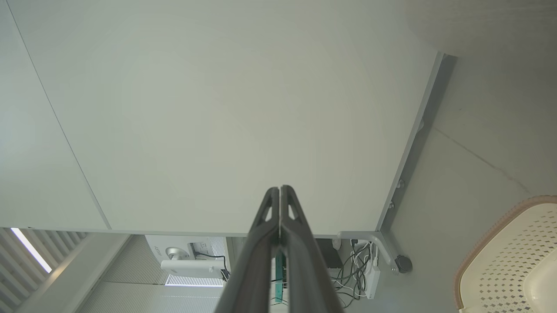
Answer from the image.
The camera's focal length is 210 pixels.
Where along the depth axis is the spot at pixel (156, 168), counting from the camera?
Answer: Its depth is about 0.761 metres.
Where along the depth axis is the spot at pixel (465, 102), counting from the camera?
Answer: Its depth is about 0.585 metres.
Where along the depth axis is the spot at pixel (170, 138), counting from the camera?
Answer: Its depth is about 0.704 metres.
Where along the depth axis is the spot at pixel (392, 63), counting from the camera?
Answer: Its depth is about 0.606 metres.
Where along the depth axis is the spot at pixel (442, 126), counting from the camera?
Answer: Its depth is about 0.671 metres.
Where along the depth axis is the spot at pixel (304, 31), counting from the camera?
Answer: Its depth is about 0.565 metres.
